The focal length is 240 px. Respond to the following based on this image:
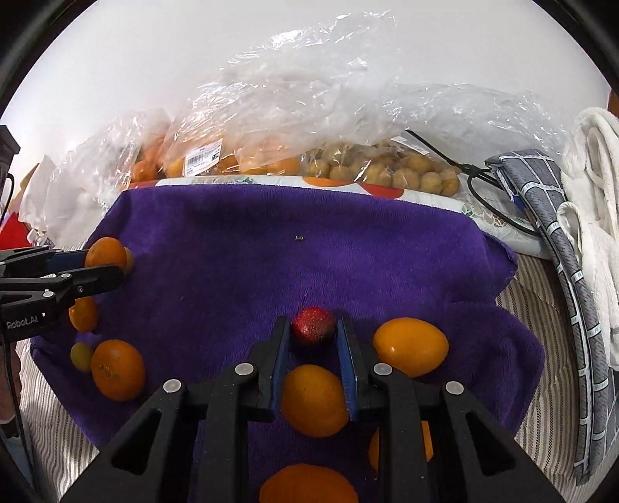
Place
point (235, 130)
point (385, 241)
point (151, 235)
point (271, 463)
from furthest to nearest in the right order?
point (235, 130) > point (151, 235) > point (385, 241) > point (271, 463)

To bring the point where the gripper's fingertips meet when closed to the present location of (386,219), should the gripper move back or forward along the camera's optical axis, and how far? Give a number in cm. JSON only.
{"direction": "forward", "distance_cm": 2.5}

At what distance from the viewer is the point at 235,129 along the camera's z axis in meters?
0.222

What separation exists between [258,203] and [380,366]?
141 mm

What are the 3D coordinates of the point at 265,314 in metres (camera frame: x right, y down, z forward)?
(-0.030, 0.031, 0.142)

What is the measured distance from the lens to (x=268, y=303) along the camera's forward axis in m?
0.146

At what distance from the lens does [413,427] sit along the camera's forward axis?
0.049 metres

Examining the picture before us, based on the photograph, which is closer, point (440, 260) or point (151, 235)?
point (440, 260)

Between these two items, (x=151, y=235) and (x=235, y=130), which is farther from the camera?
(x=235, y=130)

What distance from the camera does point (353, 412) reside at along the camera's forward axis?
2.58 inches

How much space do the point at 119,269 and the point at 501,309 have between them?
0.781ft

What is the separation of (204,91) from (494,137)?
1.084 feet

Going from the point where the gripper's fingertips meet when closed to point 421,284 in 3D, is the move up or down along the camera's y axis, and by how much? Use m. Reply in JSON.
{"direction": "up", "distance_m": 0.023}

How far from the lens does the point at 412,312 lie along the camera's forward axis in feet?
0.428

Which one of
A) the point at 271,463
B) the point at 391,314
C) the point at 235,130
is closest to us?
the point at 271,463

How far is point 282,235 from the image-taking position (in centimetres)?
17.7

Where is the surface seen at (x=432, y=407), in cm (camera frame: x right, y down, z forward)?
(3.9, 4.8, 6.1)

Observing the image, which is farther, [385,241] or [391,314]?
[385,241]

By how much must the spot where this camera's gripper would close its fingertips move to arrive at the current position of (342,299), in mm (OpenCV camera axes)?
(16, -15, 15)

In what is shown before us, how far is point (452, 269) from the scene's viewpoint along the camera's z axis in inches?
5.24

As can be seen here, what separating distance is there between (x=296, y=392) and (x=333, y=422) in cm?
2.1

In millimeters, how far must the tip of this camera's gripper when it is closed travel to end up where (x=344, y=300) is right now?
27

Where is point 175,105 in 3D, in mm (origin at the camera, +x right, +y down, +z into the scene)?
(-206, -236, 253)

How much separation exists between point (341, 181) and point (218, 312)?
5.23 inches

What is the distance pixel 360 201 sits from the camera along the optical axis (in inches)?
6.15

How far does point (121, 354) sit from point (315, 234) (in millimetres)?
156

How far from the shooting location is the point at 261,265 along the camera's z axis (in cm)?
16.4
